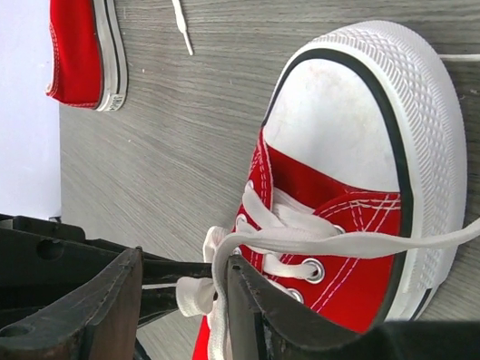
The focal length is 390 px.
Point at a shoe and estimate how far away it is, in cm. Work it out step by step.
Location: (349, 232)
Edge pixels: (254, 151), (425, 306)
Apparent size = sqrt((425 - 254)^2 + (306 - 151)^2) = 231 px
Actual size ≈ 9.2 cm
Distance from the camera = focal length * actual size / apparent size = 390 * 9.2 / 231 = 15.5 cm
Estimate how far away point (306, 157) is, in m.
0.151
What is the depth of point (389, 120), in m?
0.123
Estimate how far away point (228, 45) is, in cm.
24.8
